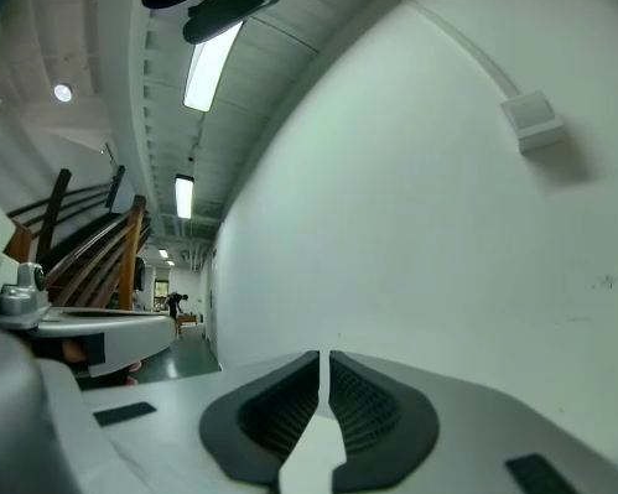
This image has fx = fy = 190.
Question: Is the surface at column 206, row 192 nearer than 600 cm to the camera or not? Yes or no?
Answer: yes

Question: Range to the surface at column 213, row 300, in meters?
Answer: About 2.895 m.

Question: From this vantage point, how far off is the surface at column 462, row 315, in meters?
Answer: Maybe 0.251 m.

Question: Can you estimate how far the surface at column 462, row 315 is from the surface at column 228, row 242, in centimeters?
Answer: Straight line: 229.6 cm.

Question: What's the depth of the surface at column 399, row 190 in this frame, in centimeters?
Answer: Its depth is about 40.0 cm.

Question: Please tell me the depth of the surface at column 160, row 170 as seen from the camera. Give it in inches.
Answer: Approximately 80.4 in.

